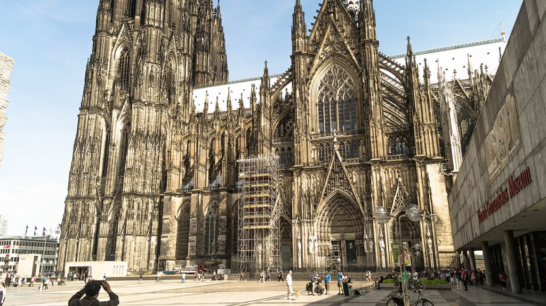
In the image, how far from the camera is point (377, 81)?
1588 inches

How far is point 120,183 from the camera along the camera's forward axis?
2085 inches

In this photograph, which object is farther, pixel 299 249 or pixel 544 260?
pixel 299 249

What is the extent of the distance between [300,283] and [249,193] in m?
12.7

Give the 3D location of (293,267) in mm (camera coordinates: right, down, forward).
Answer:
(1823, 10229, 38562)

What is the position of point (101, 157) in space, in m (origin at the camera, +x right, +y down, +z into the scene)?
(-22.00, 0.55, 55.72)

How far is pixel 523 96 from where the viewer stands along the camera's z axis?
12.6 meters

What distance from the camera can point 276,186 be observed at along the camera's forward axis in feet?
137

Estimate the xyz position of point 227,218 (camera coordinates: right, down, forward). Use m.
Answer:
(-4.69, 6.75, 44.66)

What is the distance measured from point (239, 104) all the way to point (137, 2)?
21.5m

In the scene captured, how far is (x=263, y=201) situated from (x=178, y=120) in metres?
17.9

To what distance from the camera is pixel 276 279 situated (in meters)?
39.1

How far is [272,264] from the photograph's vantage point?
4038 centimetres

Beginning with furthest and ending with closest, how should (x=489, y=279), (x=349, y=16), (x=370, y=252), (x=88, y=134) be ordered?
(x=88, y=134) > (x=349, y=16) > (x=370, y=252) > (x=489, y=279)

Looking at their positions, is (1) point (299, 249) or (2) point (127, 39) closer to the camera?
(1) point (299, 249)

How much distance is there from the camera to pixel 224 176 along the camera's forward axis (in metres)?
45.5

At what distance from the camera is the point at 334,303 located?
17.5 m

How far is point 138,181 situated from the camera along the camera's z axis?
5088 centimetres

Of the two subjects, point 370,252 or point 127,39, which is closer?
point 370,252

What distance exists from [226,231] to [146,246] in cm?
1134

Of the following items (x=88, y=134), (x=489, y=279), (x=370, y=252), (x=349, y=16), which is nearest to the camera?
(x=489, y=279)

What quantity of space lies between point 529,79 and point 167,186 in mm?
42736

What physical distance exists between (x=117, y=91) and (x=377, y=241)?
39062mm
